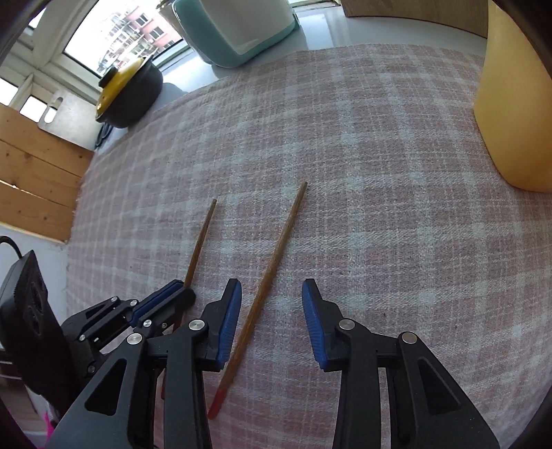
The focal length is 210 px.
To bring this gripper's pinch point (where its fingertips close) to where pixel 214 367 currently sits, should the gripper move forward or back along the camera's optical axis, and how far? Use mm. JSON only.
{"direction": "back", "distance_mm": 68}

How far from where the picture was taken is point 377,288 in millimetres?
116

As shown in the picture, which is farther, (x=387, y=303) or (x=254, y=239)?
(x=254, y=239)

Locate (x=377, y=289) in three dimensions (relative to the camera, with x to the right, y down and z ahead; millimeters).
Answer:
(65, 37, 116)

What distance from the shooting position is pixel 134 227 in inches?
8.87

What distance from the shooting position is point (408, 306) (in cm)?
10.6

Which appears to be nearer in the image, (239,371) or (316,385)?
(316,385)

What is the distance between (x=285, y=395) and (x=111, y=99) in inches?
18.44

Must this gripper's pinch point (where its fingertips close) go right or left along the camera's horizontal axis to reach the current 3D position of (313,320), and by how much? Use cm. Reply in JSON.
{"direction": "right", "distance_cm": 1.7}

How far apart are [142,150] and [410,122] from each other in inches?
13.25

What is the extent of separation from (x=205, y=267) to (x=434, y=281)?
171mm

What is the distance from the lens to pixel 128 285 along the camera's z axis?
0.689ft

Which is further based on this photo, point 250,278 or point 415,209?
point 250,278

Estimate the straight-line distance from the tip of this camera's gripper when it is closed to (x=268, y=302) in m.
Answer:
0.02

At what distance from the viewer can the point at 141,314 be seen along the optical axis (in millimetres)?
136

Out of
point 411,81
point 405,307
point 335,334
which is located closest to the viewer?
point 335,334

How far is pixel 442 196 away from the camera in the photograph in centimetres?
10.9

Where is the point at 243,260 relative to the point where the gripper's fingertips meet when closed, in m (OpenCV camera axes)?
(-0.022, -0.014, 0.027)

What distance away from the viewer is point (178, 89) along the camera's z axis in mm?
279

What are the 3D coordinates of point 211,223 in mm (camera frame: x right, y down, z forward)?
(-51, -5, 175)

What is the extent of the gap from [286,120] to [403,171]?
4.23 inches

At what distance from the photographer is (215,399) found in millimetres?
137

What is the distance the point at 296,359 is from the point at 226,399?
78mm

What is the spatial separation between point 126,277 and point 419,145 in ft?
1.08

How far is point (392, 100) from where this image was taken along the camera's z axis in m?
0.14

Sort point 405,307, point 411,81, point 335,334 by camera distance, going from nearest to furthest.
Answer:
point 335,334 → point 405,307 → point 411,81

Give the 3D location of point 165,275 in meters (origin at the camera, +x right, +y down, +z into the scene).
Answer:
(-0.103, 0.044, 0.185)
